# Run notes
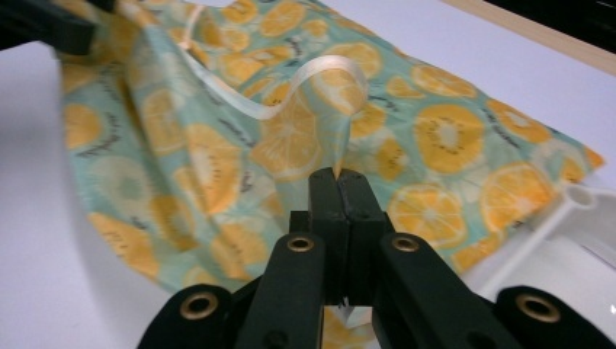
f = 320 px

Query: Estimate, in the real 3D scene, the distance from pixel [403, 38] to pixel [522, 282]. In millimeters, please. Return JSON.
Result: {"answer_mm": 266}
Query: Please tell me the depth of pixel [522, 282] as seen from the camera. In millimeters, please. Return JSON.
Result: {"answer_mm": 183}
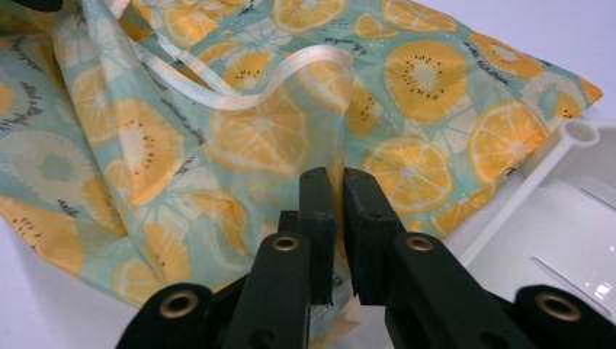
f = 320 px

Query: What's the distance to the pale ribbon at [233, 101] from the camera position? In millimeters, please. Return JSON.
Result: {"answer_mm": 180}
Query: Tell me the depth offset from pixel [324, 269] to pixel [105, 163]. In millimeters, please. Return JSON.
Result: {"answer_mm": 92}
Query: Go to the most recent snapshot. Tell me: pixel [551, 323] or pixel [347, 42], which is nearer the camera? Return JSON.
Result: {"answer": "pixel [551, 323]"}
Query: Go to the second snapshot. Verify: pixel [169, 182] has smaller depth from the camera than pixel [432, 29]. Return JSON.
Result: {"answer": true}
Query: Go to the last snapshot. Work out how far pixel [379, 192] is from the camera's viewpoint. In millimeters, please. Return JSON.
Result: {"answer_mm": 87}
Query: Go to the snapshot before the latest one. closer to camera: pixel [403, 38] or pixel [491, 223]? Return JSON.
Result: {"answer": "pixel [491, 223]"}
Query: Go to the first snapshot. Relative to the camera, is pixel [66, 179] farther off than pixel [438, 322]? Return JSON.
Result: {"answer": true}
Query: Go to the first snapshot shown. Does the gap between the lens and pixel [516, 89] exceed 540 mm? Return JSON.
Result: {"answer": false}
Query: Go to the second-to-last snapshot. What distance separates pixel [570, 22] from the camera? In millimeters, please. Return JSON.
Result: {"answer_mm": 1413}
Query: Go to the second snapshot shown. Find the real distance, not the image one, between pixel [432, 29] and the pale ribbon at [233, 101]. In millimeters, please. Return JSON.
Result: {"answer_mm": 124}
